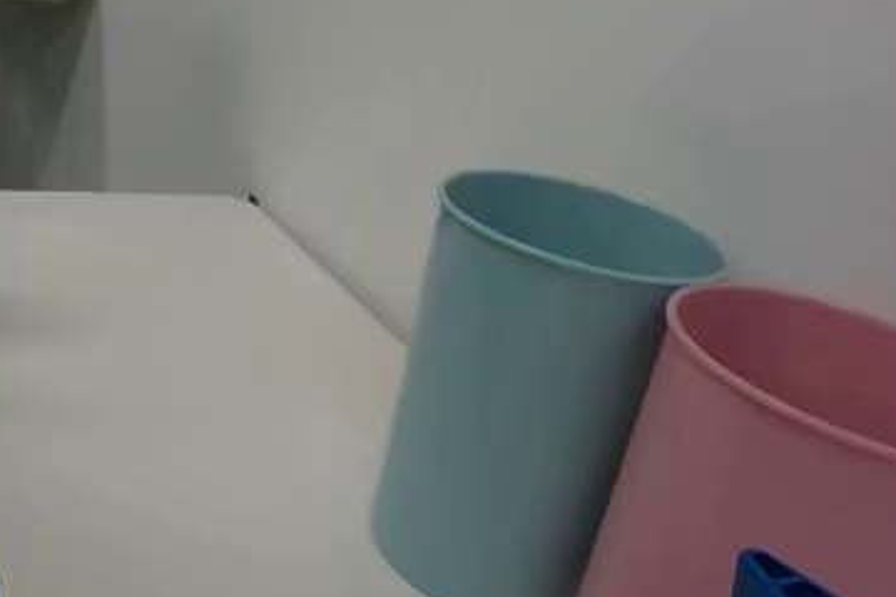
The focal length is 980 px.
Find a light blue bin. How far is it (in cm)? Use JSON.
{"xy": [533, 342], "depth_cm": 48.7}
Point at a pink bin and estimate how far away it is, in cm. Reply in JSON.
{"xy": [807, 436], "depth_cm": 36.2}
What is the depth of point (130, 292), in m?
0.859
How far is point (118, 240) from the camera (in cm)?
95.9
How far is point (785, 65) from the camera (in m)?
0.542
